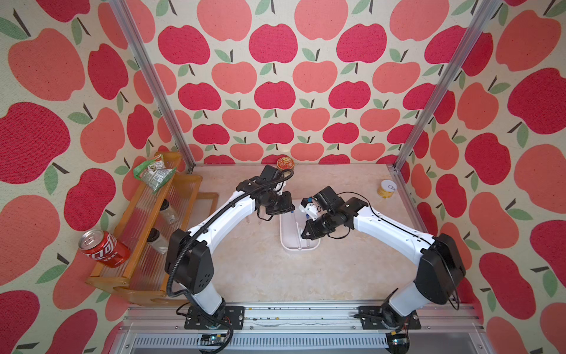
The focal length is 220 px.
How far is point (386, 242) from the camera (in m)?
0.54
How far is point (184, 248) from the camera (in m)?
0.44
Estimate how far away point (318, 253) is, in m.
0.90
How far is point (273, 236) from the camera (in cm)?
95.7
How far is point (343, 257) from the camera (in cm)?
89.6
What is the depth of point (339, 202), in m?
0.67
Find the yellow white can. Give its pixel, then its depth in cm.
(387, 188), 105.3 cm
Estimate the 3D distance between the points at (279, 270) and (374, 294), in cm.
36.6
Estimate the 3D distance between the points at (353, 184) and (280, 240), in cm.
52.2
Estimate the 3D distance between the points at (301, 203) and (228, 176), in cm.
55.1
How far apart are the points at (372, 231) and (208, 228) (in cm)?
40.2
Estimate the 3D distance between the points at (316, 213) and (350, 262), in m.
0.30
